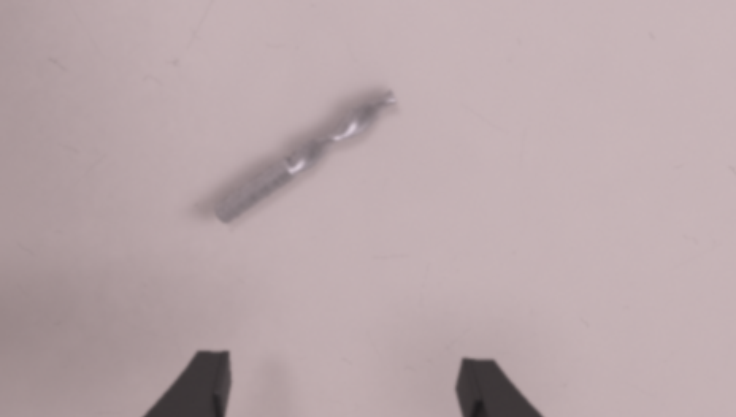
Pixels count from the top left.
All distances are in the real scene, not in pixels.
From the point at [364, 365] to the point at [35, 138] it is 16 cm.
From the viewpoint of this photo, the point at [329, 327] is 23 cm away.
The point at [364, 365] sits 24 cm from the camera.
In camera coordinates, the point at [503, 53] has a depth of 18 cm.
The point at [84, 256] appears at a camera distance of 20 cm.
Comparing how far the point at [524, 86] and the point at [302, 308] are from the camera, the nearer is the point at [524, 86].
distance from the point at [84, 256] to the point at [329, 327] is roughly 10 cm
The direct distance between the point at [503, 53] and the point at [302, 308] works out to 12 cm.
